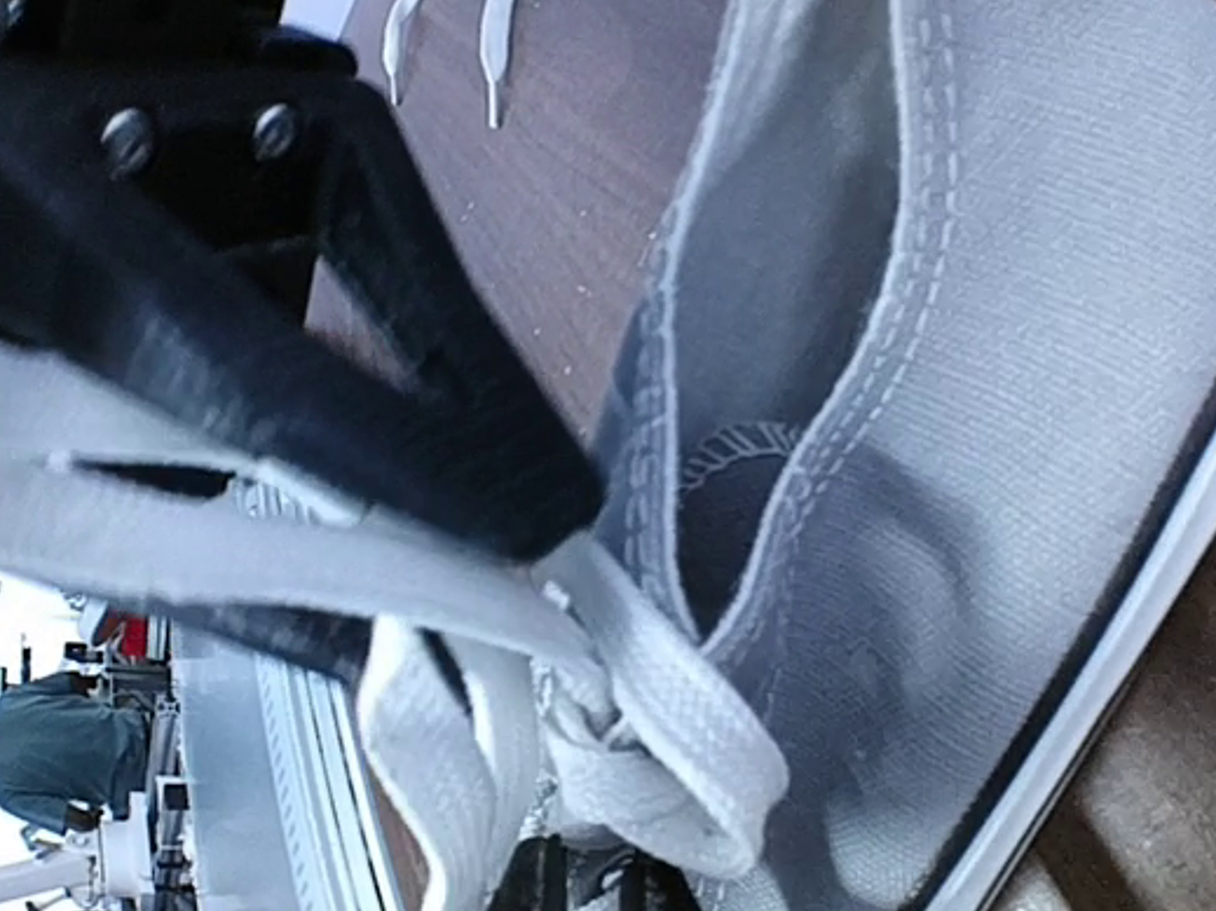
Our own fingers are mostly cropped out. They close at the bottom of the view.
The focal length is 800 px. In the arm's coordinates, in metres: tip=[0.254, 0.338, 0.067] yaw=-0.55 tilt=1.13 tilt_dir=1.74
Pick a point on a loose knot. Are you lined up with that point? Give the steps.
Loose knot: pixel (638, 743)
Going straight down, the gripper lands at: (765, 837)
Gap right in the picture ≈ 0.024 m, after correcting for the viewing angle (in raw pixels, the point is left of the landing spot)
Gap up in the picture ≈ 0.018 m
Picture right, in the arm's axes = (cos(yaw), sin(yaw)) = (cos(-0.55), sin(-0.55)) = (0.853, -0.523)
Picture up, in the arm's axes = (-sin(yaw), cos(yaw)) = (0.523, 0.853)
Move = gap right * picture right + gap up * picture up = 0.024 * (0.853, -0.523) + 0.018 * (0.523, 0.853) = (0.030, 0.003) m
Goal = tip + move = (0.254, 0.338) + (0.030, 0.003) = (0.284, 0.341) m
Length of the move = sqrt(0.030^2 + 0.003^2) = 0.030 m
Lined up (within 0.02 m)? 0.030 >= 0.02, so no
